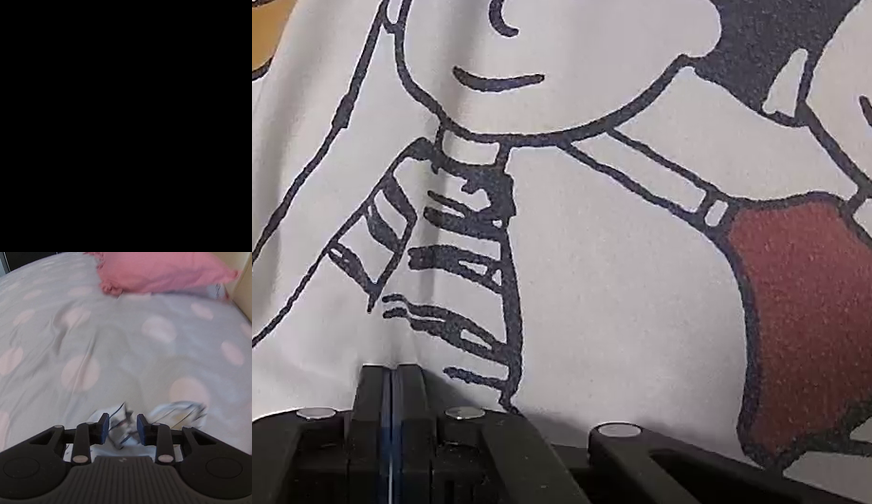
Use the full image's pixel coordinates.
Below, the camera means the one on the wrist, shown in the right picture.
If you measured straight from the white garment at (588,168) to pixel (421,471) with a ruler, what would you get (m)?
It's about 0.069 meters.

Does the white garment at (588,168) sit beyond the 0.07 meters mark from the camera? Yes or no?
Yes.

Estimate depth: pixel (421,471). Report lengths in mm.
Looks like 103 millimeters.

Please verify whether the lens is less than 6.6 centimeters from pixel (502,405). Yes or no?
No.

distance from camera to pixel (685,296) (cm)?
Roughly 13.2 centimeters from the viewpoint.

